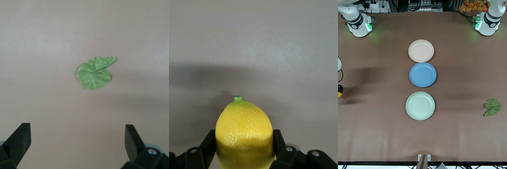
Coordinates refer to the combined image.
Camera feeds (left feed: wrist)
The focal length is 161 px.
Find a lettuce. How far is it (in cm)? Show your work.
Location: (95, 74)
Opposite edges: (92, 59), (104, 84)
Apparent size = √((104 - 92)² + (84 - 59)²) = 28 px
Physical size ≈ 10.0 cm
Distance from the camera = focal length · physical size / apparent size = 161 · 10.0 / 28 = 57.5 cm
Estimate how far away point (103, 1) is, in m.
0.549
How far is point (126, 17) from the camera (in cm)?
55.0
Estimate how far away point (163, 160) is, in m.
0.100
